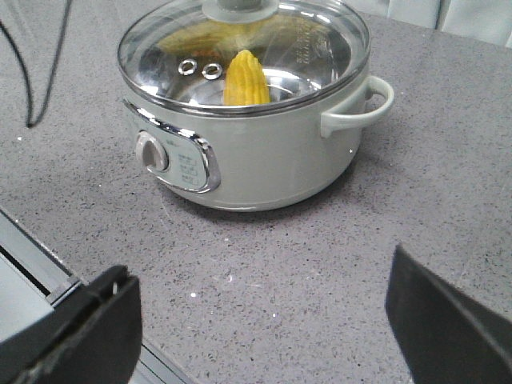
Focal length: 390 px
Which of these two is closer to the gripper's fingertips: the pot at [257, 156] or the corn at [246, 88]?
pot
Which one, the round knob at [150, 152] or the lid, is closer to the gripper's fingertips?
round knob
